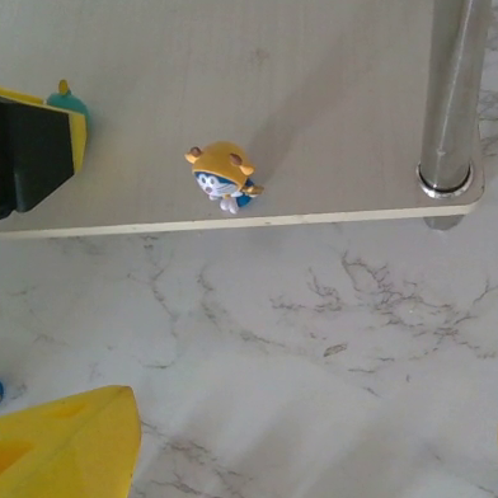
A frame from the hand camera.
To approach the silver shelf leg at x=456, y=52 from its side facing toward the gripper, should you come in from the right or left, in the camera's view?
left
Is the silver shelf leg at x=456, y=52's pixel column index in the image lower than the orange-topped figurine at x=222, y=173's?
no
